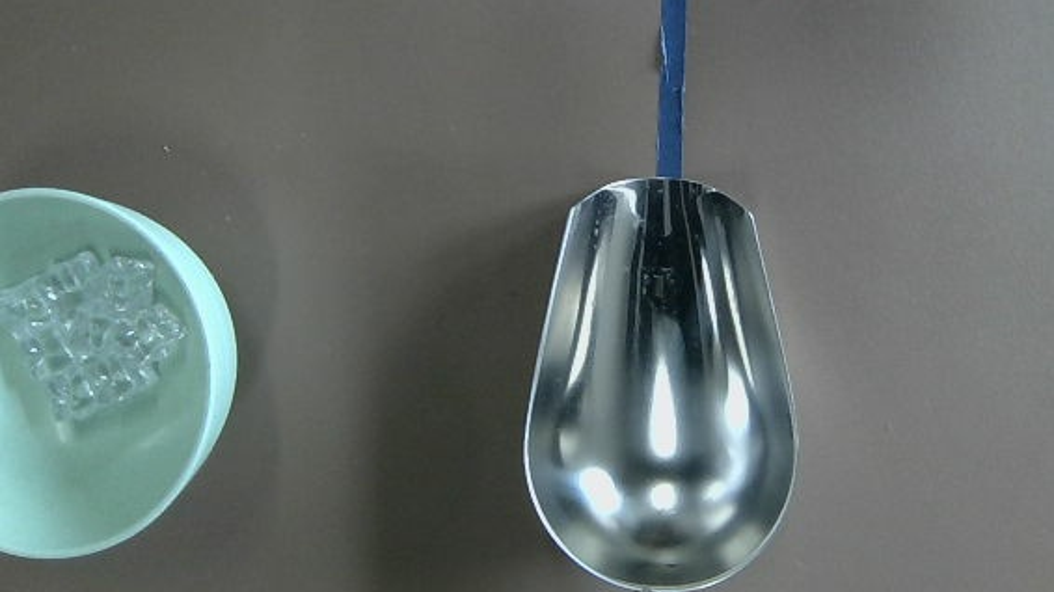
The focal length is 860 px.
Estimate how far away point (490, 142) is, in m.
0.35
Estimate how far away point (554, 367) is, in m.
0.33
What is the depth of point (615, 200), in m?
0.34
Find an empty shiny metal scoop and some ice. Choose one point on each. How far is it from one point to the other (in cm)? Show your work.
Empty shiny metal scoop: pixel (663, 376), depth ~ 32.3 cm
Ice: pixel (88, 334), depth ~ 35.9 cm
Offset in the image plane ~ 23.8 cm
Depth offset = 35.9 - 32.3 = 3.6 cm
Straight-line distance = sqrt(offset in the image plane**2 + depth offset**2) = sqrt(23.8**2 + 3.6**2) = 24.1 cm
